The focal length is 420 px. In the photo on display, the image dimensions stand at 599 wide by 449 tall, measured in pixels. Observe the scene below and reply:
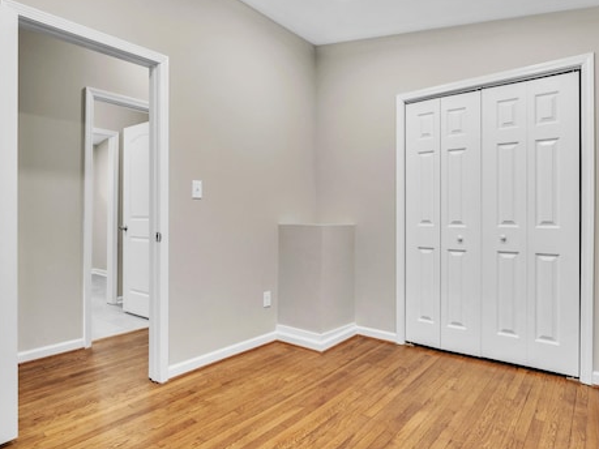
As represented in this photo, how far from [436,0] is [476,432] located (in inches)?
101

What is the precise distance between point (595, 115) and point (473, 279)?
130 cm

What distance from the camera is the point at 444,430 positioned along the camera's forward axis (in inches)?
79.6

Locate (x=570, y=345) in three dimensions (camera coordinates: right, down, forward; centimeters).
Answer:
(173, 77, 260)

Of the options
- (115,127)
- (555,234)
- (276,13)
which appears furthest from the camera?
(115,127)

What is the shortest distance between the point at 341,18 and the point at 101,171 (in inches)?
204

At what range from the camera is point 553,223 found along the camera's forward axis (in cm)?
264

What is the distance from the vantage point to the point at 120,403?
233cm

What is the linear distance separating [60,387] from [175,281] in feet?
2.95

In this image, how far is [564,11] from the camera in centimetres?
258

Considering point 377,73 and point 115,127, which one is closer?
point 377,73

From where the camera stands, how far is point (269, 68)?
130 inches

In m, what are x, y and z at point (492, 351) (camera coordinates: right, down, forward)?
(1.36, 0.90, 2.90)

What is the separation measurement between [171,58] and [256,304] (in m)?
1.83

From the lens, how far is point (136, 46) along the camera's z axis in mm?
2402

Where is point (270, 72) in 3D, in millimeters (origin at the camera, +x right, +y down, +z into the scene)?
(-224, -1206, 3303)

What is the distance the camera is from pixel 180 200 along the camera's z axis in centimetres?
267

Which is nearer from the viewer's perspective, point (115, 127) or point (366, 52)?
point (366, 52)

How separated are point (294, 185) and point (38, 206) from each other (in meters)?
1.91

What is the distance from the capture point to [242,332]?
3.12m

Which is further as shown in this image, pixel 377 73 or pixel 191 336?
pixel 377 73

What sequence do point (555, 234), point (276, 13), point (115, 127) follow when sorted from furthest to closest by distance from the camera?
point (115, 127), point (276, 13), point (555, 234)

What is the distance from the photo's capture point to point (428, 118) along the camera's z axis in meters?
3.15
